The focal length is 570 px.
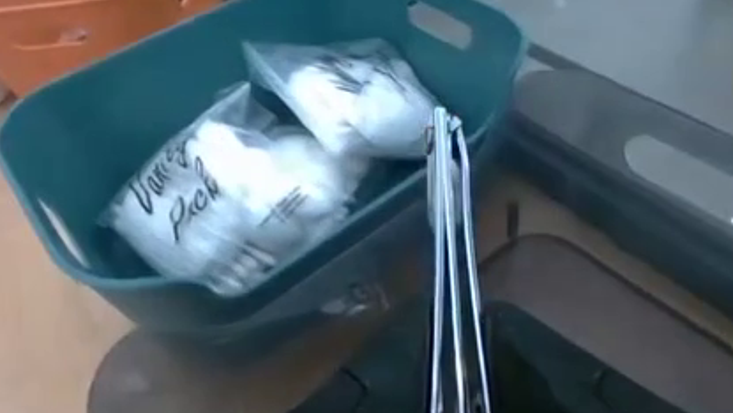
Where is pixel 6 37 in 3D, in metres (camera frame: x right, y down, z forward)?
(-0.208, -0.097, 0.341)

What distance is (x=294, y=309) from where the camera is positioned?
0.220 m

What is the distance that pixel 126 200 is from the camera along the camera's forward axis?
10.36 inches

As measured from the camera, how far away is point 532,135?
272mm

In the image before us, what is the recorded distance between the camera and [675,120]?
193 mm

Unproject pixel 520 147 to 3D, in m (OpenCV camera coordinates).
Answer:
(0.077, -0.029, 0.282)

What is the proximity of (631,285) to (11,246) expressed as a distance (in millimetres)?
309

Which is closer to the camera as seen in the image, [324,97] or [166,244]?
[166,244]

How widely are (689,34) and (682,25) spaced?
5.4cm

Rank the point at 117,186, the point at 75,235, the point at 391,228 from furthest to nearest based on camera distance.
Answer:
1. the point at 117,186
2. the point at 75,235
3. the point at 391,228

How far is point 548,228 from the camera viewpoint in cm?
26.3

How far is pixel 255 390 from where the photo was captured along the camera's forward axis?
0.229 meters

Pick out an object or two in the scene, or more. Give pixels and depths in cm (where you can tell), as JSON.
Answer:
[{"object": "teal bin", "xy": [59, 166], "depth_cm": 25.9}, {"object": "silver tube", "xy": [447, 364]}]

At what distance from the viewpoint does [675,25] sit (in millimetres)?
1887

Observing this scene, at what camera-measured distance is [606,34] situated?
188.8cm

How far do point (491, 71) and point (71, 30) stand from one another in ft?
0.789

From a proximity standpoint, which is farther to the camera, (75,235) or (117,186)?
(117,186)

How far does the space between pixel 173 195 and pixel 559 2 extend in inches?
82.51
